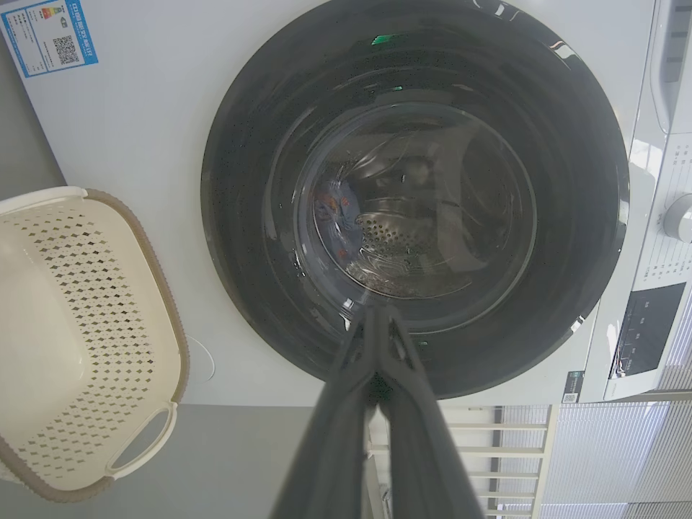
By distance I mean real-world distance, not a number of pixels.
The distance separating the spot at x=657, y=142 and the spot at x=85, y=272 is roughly 0.70 metres.
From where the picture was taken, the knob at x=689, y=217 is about 0.36 metres away.
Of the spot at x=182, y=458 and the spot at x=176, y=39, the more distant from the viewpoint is the spot at x=182, y=458.
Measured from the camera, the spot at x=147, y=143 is 0.45 metres away.
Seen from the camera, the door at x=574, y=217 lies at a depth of 0.36 metres.
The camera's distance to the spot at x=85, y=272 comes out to 0.49 metres.
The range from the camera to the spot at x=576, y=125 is 0.32 metres.
